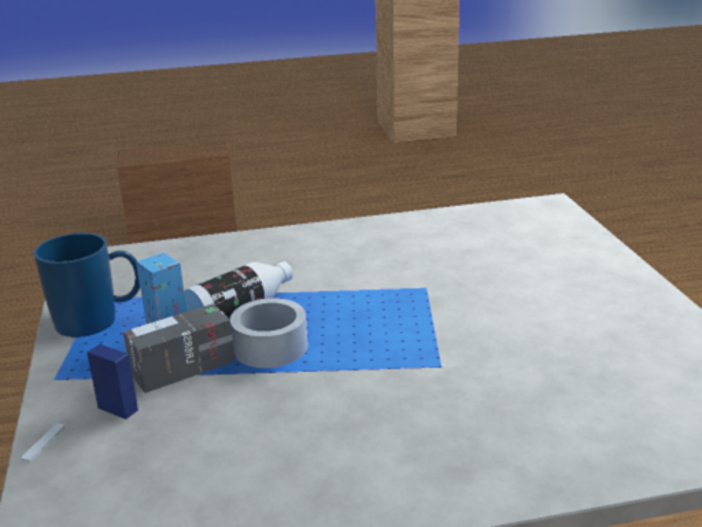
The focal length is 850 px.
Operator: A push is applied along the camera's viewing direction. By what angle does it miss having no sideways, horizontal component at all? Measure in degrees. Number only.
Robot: 63
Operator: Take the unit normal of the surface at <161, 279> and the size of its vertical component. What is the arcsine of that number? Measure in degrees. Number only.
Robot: 0
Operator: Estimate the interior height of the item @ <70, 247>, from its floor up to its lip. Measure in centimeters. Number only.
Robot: 11
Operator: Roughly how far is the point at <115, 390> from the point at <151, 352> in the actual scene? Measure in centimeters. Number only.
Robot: 7
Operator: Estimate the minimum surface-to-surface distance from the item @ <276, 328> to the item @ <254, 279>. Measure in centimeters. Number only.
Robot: 3
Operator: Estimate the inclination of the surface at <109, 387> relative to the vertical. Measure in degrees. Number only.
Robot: 0
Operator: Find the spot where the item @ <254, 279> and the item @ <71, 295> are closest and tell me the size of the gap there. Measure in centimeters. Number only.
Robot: 7
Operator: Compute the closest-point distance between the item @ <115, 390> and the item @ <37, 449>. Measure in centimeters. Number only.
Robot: 5
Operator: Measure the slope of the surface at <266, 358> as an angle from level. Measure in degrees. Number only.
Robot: 90
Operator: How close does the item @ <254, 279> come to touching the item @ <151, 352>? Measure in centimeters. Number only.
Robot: 2
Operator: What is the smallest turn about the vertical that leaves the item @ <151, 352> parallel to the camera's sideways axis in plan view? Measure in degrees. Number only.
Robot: 33
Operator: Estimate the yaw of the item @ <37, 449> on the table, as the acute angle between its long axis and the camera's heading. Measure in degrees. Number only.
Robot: 20
